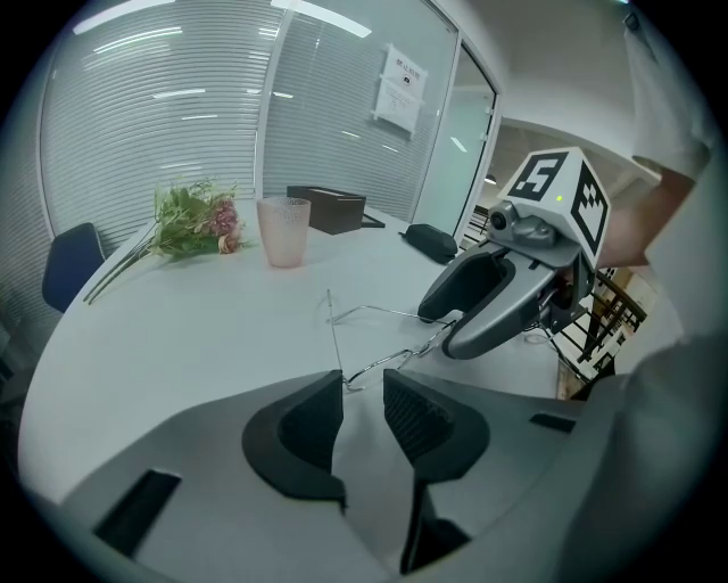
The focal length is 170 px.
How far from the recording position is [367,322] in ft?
0.639

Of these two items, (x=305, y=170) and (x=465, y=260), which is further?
(x=305, y=170)

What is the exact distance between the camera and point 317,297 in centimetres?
21.3

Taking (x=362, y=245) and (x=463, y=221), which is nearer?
(x=362, y=245)

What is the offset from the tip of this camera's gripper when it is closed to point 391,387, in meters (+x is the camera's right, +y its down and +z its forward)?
(0.010, 0.008, -0.014)

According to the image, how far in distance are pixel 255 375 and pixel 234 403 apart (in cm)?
7.3

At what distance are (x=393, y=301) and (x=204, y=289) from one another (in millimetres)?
258

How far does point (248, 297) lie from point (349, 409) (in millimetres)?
169

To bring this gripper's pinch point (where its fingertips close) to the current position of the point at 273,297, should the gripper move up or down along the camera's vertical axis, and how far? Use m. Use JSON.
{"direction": "up", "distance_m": 0.042}

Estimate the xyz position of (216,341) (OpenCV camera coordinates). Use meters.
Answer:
(-0.139, 0.050, 0.131)

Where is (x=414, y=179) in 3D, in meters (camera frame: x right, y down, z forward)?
(0.368, -0.772, 1.069)

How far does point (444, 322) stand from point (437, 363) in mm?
71

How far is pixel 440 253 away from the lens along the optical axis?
372mm

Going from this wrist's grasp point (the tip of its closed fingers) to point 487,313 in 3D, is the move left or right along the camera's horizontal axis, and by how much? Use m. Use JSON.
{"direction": "right", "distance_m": 0.077}

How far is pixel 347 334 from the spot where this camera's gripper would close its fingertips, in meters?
0.070

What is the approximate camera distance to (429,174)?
1098 millimetres

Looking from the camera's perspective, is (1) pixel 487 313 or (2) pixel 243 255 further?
(2) pixel 243 255

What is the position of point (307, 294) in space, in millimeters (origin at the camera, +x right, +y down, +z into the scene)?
(-71, 8, 215)

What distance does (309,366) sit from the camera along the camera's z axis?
0.138 meters

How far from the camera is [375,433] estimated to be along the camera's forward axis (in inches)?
4.03

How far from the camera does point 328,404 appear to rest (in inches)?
3.51

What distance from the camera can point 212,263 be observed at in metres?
0.226

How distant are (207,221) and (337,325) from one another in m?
0.273

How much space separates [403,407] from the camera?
84 mm

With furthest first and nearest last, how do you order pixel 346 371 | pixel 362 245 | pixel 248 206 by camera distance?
pixel 248 206
pixel 362 245
pixel 346 371

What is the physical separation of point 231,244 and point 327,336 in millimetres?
248

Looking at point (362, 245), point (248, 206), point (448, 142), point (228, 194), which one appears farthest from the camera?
point (448, 142)
